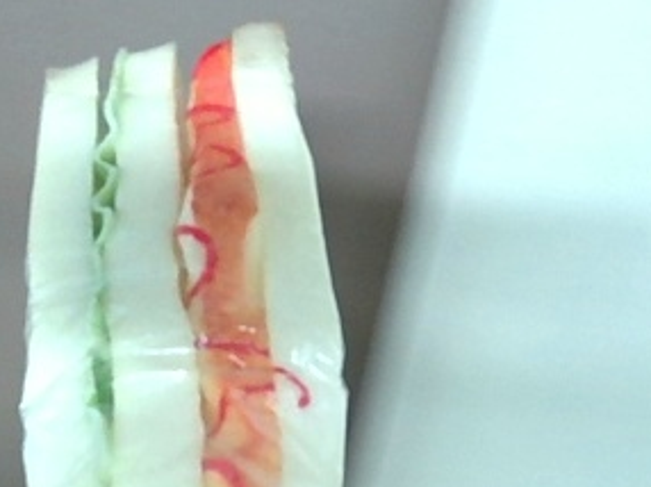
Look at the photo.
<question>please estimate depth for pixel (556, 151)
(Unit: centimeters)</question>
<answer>About 28.8 cm</answer>
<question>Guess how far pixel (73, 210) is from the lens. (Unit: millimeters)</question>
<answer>About 136 mm</answer>
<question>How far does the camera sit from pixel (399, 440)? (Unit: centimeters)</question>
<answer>About 31.1 cm</answer>
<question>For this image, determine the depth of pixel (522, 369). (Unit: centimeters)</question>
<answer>About 30.6 cm</answer>
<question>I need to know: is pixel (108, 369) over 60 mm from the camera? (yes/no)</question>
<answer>Yes</answer>
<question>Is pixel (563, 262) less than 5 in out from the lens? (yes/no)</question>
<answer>No</answer>
